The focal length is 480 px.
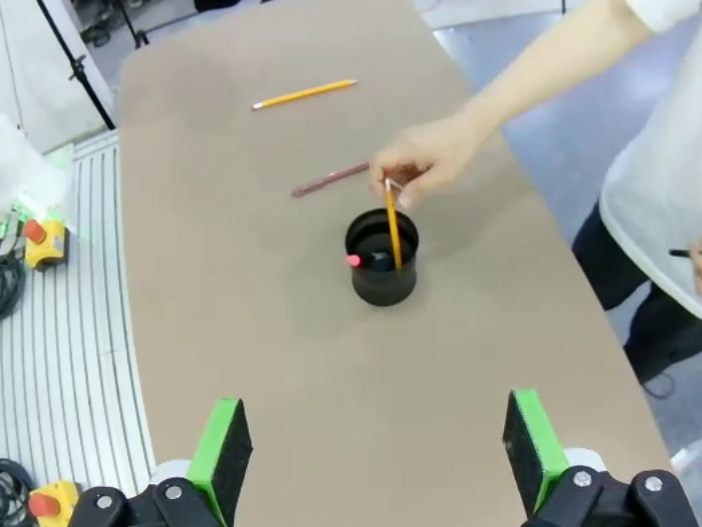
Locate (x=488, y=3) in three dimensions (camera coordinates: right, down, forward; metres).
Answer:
(0.727, -1.399, 2.284)

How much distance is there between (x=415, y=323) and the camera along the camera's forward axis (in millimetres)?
592

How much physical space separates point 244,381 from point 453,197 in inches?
14.79

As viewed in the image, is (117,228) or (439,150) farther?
(117,228)

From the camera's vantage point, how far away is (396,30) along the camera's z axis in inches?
33.32

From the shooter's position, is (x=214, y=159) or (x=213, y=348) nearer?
(x=213, y=348)

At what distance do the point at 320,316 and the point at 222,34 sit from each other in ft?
2.12

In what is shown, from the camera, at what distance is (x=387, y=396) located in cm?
55.5

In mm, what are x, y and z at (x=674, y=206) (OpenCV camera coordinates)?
(437, -78, 555)

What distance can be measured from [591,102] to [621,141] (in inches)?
9.59

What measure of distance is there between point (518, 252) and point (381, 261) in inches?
7.52

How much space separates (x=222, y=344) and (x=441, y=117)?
18.63 inches

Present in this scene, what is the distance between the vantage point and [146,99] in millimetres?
829

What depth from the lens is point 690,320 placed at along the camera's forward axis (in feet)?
2.24

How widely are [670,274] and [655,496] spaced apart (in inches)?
27.55

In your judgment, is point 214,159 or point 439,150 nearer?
point 439,150

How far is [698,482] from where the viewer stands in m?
1.12

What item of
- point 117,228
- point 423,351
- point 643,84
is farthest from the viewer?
point 643,84

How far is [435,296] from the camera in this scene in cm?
60.5

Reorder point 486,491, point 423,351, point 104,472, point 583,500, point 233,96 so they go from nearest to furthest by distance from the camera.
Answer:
point 583,500 < point 486,491 < point 423,351 < point 104,472 < point 233,96

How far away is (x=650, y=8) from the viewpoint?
0.42 metres

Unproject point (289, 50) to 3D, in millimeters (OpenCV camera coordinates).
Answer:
(-117, -397, 846)

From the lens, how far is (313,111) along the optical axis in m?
0.77
